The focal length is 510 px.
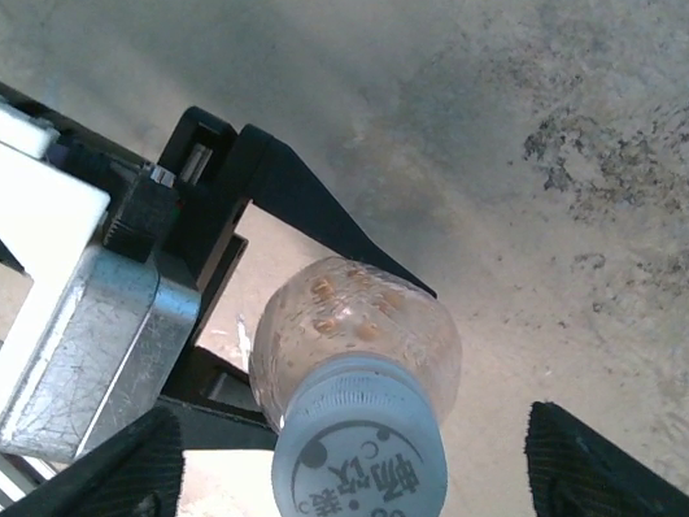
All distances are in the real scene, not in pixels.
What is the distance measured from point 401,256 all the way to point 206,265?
0.204m

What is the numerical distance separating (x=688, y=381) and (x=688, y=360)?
1.4cm

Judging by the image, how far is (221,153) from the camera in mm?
160

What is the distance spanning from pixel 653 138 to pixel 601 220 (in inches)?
2.62

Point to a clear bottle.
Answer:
(360, 327)

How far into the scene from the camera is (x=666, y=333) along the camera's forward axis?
0.343 m

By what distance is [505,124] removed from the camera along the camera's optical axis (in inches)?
13.57

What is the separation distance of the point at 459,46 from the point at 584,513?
1.078 ft

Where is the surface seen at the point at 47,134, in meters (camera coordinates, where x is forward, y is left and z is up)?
(0.097, 0.057, 0.024)

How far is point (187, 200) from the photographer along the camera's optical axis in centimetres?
15.5

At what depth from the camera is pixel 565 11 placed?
0.344 m

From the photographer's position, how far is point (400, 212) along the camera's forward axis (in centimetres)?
34.5

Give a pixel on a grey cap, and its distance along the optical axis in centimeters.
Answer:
(360, 469), 9.0 centimeters

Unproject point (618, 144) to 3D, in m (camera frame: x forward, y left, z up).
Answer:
(0.344, -0.187, 0.078)

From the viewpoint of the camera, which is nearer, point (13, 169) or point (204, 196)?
point (13, 169)

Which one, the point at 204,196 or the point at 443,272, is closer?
the point at 204,196

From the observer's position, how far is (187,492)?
1.135 ft

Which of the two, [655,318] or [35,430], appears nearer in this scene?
[35,430]

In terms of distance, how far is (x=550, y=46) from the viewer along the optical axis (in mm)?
345
